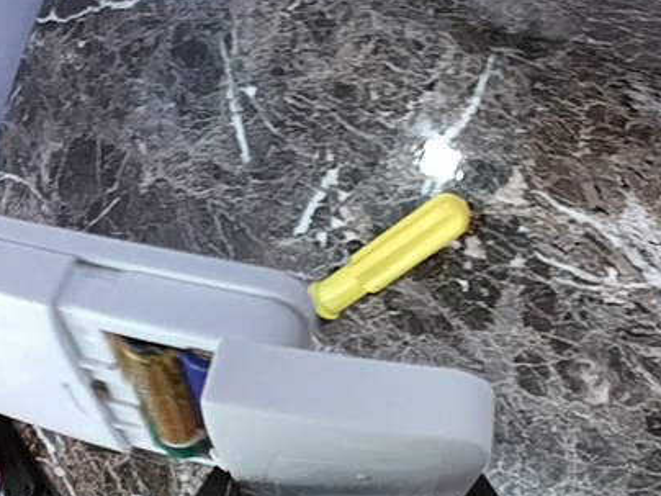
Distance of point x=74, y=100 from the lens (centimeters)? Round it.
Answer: Roughly 42 cm from the viewpoint.
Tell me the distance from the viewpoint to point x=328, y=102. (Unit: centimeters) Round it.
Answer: 28 cm from the camera.
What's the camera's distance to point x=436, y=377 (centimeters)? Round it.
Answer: I'd say 7 cm.
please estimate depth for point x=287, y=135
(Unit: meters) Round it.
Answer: Somewhere near 0.29 m.
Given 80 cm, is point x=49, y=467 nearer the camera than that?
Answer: yes
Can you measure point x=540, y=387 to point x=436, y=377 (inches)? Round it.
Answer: That's roughly 6 in.
